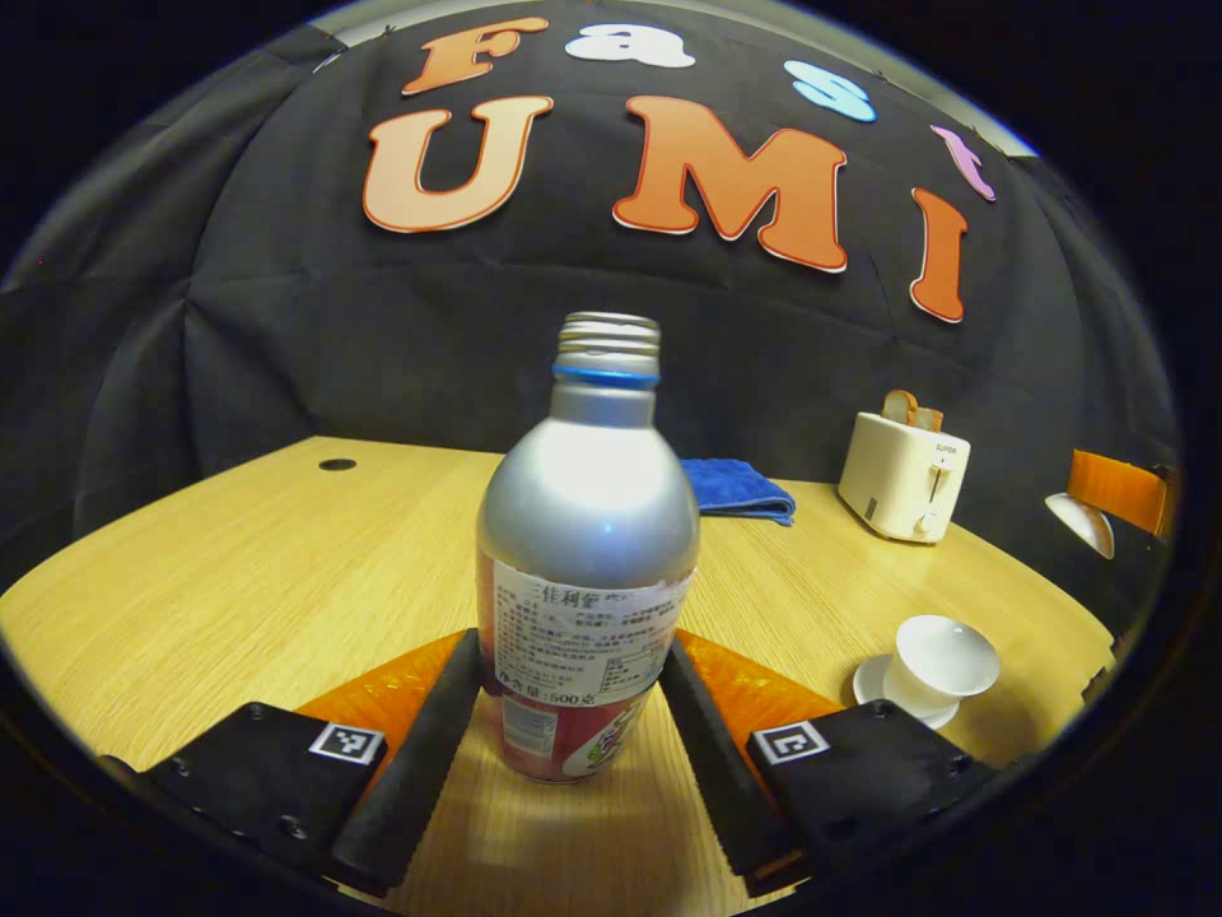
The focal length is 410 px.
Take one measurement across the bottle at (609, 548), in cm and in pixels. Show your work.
Physical size ≈ 5.6 cm
Edges: (479, 543), (698, 552)
Size in pixels = √((698 - 479)² + (552 - 543)²) = 219 px
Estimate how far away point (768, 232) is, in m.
0.455
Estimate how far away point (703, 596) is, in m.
0.314
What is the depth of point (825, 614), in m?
0.280
